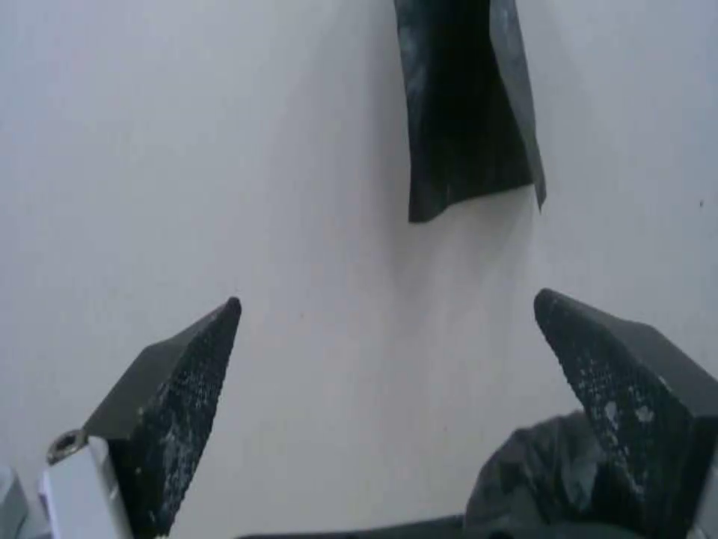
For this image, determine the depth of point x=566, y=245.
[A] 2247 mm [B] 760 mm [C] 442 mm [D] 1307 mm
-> [C]
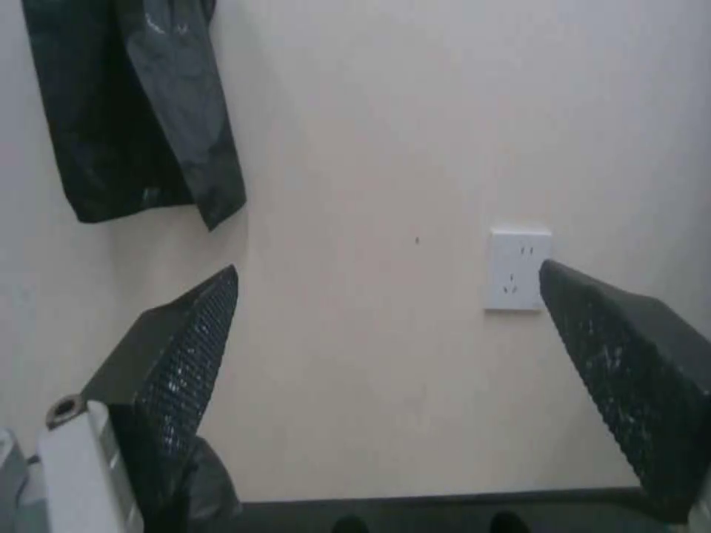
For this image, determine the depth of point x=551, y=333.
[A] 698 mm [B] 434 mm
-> [B]
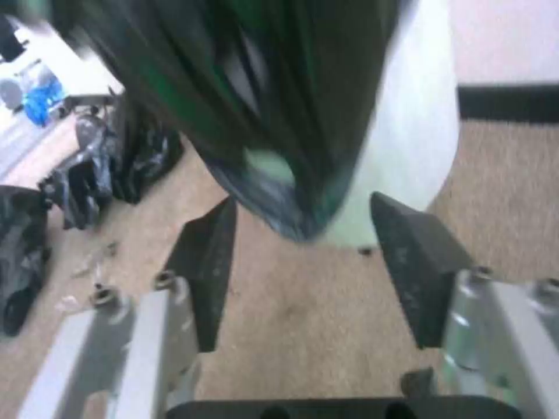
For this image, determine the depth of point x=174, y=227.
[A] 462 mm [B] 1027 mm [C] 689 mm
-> [C]
